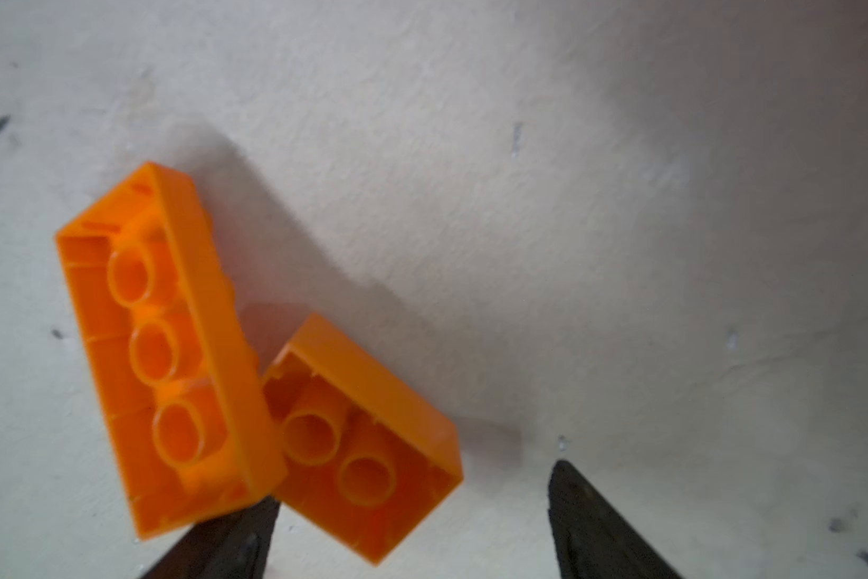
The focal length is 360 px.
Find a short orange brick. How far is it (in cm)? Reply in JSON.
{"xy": [367, 443], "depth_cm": 8.1}
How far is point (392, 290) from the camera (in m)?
0.09
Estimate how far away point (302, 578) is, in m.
0.12
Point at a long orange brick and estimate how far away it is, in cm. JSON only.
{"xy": [169, 349], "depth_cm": 7.7}
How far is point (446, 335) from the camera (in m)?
0.10
